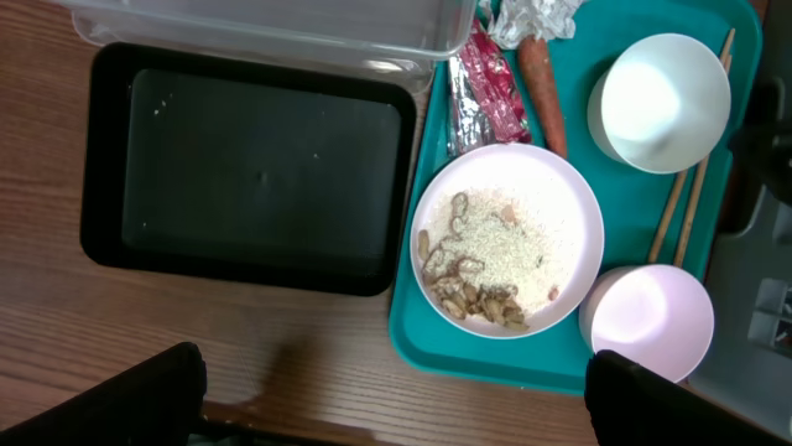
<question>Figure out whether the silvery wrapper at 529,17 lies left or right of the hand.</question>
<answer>Right.</answer>
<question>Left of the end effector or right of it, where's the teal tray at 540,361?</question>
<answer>Right.</answer>
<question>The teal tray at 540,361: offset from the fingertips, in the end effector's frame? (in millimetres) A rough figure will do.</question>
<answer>149 millimeters right, then 239 millimeters down, then 241 millimeters forward.</answer>
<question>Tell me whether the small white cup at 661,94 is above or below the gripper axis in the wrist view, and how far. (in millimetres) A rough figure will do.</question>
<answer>16 millimeters up.</answer>
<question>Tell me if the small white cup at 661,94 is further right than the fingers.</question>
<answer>Yes.</answer>
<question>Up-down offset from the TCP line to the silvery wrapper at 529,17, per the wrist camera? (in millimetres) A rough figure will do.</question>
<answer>80 millimeters up.</answer>
